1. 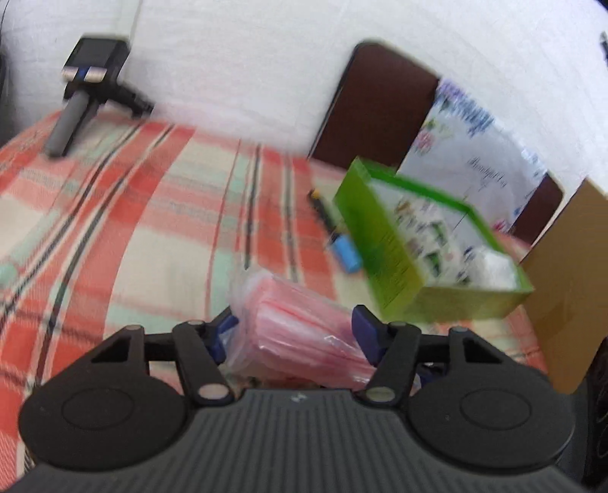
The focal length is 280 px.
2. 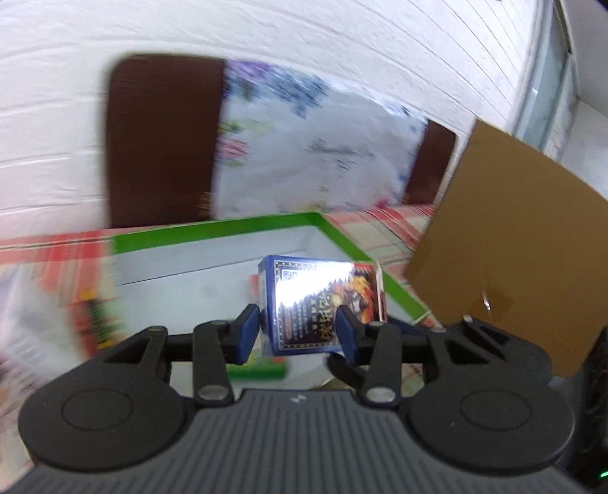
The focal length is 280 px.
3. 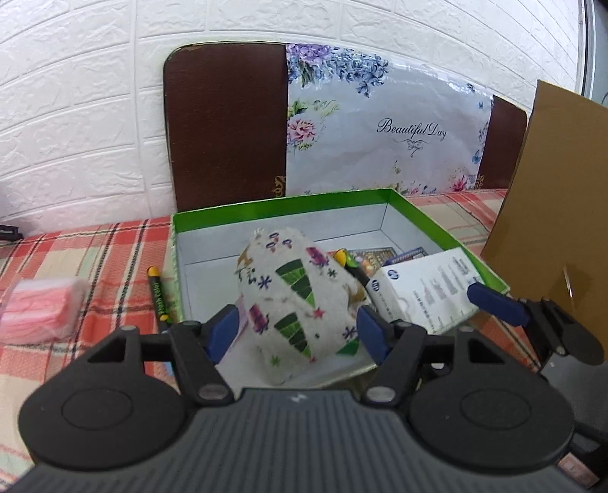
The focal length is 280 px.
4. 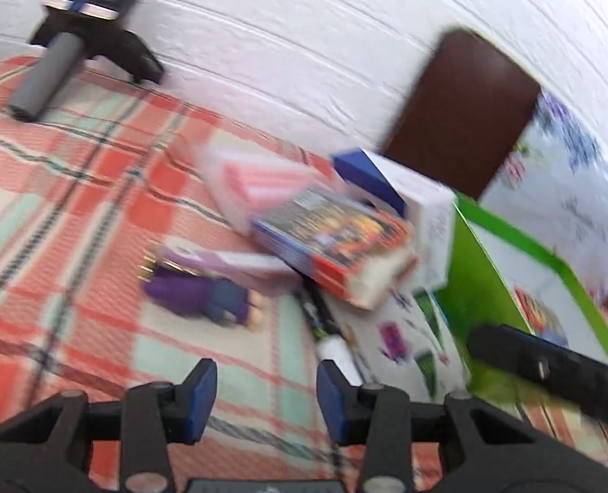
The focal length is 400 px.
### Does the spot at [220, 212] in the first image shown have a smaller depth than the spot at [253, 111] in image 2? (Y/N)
Y

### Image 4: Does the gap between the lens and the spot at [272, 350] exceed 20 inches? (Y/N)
N

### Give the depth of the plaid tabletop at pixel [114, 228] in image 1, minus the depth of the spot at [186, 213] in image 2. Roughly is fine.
-8 inches

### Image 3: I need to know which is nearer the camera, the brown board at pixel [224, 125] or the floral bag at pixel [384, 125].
The brown board

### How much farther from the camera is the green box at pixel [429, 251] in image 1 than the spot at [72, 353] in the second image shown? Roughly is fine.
4 inches

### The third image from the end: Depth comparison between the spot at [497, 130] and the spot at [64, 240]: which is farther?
The spot at [64, 240]

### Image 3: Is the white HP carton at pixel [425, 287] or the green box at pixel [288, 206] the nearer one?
The white HP carton

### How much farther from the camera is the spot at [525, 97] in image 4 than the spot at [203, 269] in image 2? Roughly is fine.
5 inches

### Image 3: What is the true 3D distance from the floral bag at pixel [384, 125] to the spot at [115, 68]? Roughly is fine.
17 inches

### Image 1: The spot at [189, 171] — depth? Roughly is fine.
13 inches

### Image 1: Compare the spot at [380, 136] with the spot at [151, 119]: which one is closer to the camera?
The spot at [151, 119]

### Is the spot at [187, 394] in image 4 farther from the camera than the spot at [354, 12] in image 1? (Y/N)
N

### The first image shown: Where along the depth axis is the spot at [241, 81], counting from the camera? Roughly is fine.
16 inches

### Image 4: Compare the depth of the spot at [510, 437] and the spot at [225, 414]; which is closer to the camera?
The spot at [510, 437]

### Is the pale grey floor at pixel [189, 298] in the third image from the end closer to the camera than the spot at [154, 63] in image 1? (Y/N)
Y

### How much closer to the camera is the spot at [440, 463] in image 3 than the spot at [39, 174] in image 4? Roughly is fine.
8 inches

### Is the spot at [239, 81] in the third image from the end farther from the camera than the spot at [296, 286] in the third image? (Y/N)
Y

